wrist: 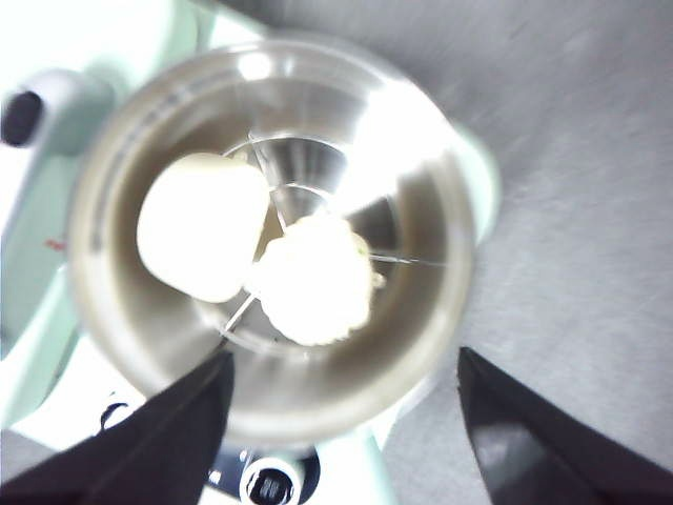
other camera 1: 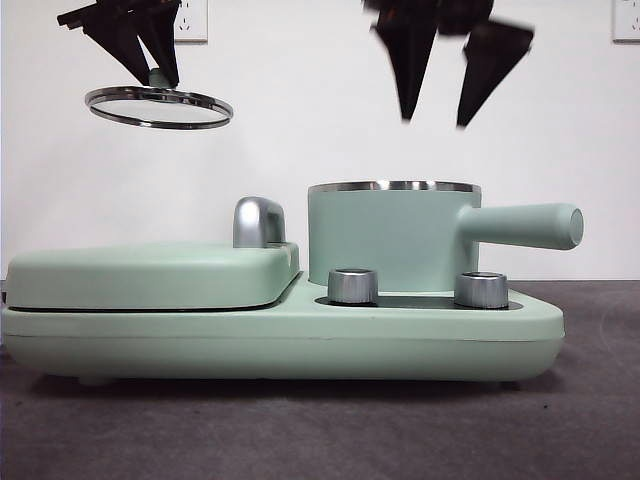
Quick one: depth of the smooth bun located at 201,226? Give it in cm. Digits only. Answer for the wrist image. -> 18.7
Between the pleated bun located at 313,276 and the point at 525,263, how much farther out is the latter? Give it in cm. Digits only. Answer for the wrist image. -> 11.5
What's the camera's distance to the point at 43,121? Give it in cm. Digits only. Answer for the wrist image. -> 18.2
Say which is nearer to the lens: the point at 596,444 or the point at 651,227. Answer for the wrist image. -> point at 596,444
